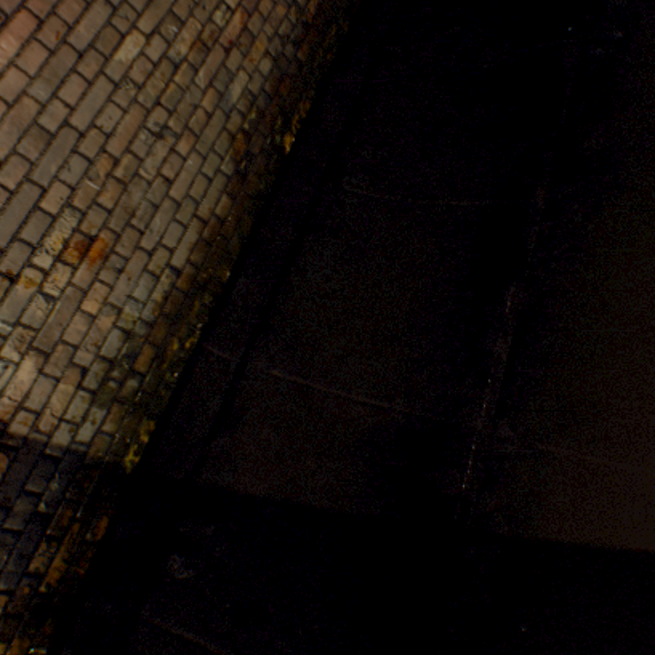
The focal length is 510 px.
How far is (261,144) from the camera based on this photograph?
10.3 ft

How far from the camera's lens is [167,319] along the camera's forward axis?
2826 mm

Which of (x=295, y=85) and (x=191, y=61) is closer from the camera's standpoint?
(x=191, y=61)

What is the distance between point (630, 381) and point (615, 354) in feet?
0.45

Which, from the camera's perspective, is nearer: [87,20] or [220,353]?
[87,20]

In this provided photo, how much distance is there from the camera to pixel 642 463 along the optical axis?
196 cm

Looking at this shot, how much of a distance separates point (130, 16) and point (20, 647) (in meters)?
2.92

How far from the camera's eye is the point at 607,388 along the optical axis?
2144 mm

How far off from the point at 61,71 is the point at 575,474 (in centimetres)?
284

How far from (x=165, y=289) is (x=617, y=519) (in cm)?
234

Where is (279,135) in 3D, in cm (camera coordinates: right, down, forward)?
(-30, -124, 322)

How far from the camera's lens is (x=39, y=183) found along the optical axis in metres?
2.33

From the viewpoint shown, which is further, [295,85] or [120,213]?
[295,85]

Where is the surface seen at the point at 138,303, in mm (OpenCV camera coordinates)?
(-941, -140, 2707)

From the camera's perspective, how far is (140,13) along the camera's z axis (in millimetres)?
2526

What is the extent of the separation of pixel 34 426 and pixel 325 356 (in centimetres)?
137

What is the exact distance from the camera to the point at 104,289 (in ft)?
8.46

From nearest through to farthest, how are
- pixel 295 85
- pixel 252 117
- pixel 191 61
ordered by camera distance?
pixel 191 61
pixel 252 117
pixel 295 85

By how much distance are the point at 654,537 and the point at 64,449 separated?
2488 millimetres

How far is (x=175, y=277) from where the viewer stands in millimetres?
2830

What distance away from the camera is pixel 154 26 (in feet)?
8.48

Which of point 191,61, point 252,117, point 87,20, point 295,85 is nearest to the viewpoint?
point 87,20

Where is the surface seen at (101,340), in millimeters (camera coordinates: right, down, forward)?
(-1066, 42, 2602)
